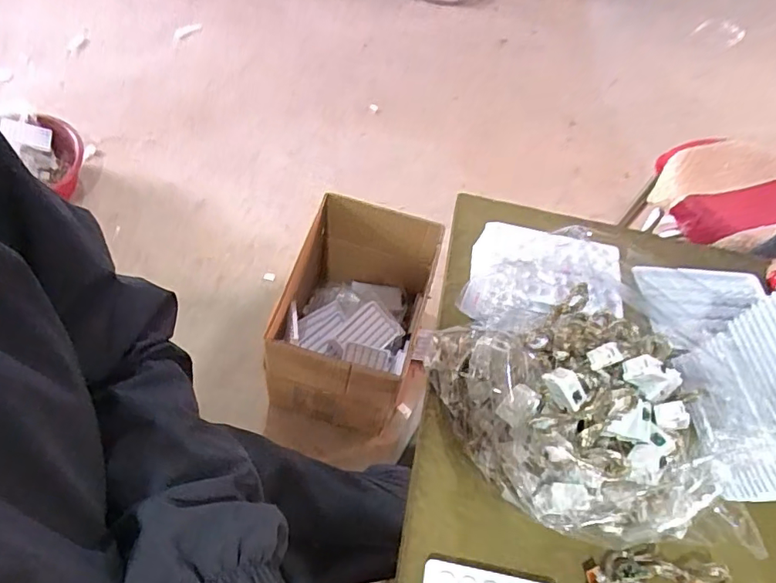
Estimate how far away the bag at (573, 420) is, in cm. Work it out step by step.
Edge pixels: (430, 337), (763, 555)
Actual size ≈ 28.9 cm
Size in pixels = √((763 - 430)² + (555 - 337)²) = 398 px
Focal length ≈ 510 px
Distance from the camera = focal length · actual size / size in pixels = 510 · 28.9 / 398 = 37.0 cm
